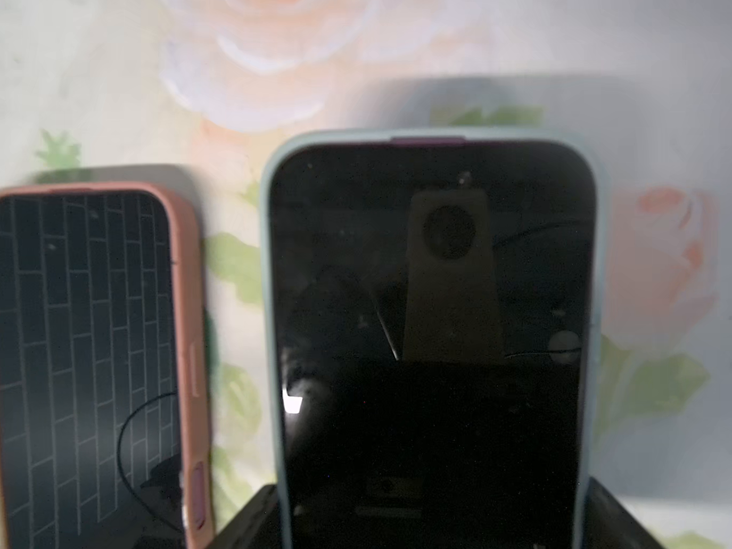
In camera coordinates, the spot at (270, 149) has a depth of 128 mm.
The photo places the spot at (709, 242) at a depth of 95 mm.
The Euclidean distance from the spot at (270, 149) to the spot at (709, 242) measures 142 mm.
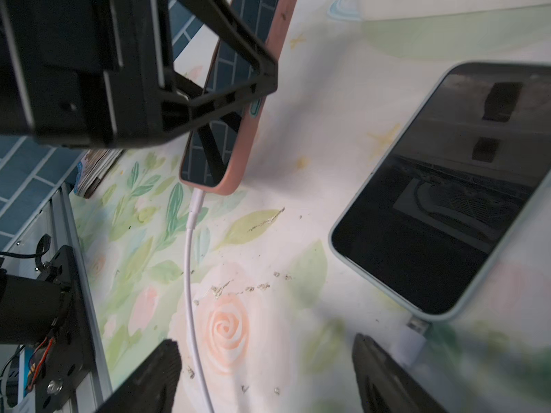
In camera coordinates, the spot at (255, 115) has a depth of 144 mm.
The photo places the spot at (72, 159) at a depth of 450 mm.
The Euclidean distance from the spot at (525, 100) to the spot at (72, 159) measures 636 mm.
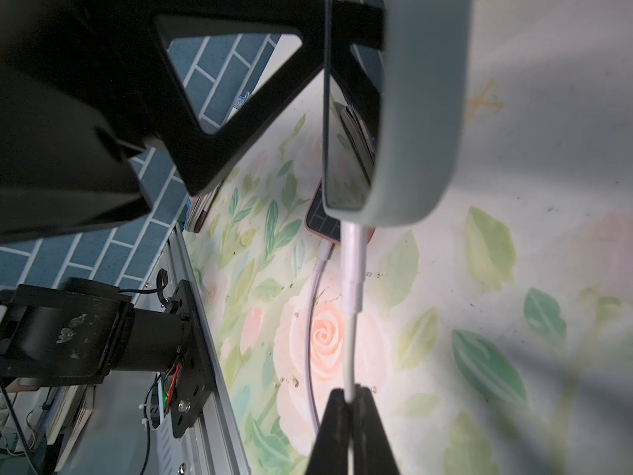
In camera coordinates, the spot at (507, 185) has a depth of 131 mm.
The photo places the spot at (576, 244) at a depth of 102 mm.
The Euclidean distance from the spot at (296, 27) to the spot at (576, 244) measures 133 mm.
